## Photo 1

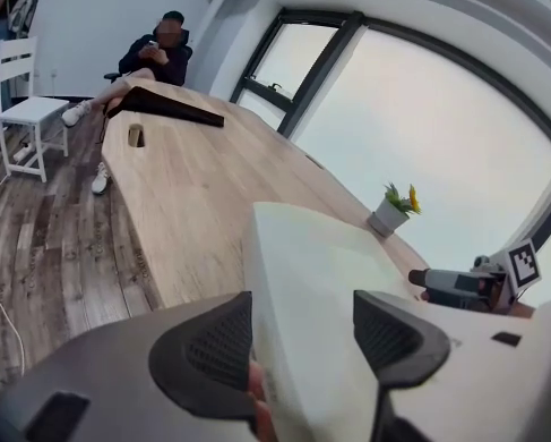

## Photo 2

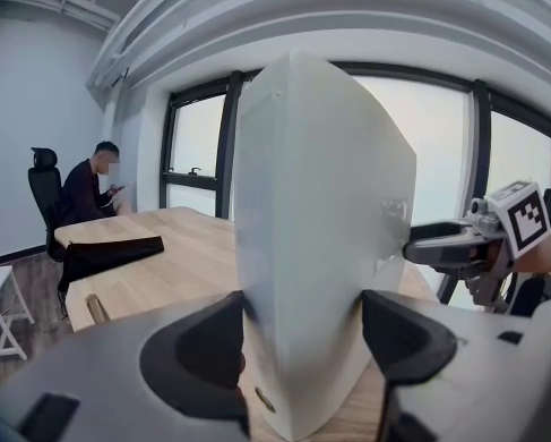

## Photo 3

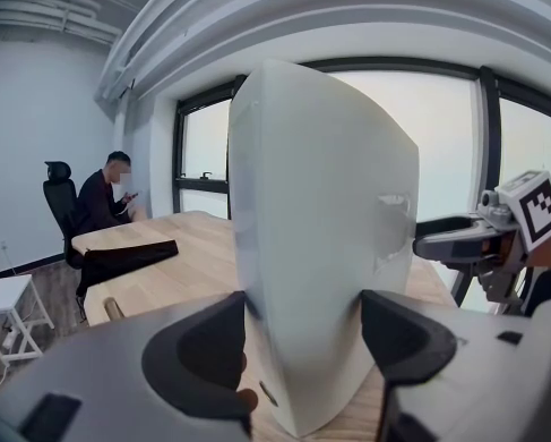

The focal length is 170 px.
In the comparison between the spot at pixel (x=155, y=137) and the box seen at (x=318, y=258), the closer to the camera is the box seen at (x=318, y=258).
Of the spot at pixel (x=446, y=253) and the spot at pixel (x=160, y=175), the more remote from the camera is the spot at pixel (x=160, y=175).
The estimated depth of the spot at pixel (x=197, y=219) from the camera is 39.6 inches.
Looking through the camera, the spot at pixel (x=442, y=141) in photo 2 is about 25.2 inches away.
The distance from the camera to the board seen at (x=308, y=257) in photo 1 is 6.7 inches.
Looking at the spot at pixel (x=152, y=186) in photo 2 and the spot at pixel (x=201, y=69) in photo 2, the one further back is the spot at pixel (x=152, y=186) in photo 2.
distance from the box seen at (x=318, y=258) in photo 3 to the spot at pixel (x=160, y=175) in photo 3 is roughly 80.6 inches
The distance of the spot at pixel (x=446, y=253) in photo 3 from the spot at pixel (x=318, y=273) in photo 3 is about 6.6 inches.
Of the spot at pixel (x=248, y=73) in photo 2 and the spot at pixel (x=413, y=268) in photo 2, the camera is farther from the spot at pixel (x=248, y=73) in photo 2.
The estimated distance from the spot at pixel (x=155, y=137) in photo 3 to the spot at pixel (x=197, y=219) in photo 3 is 47.5 inches.
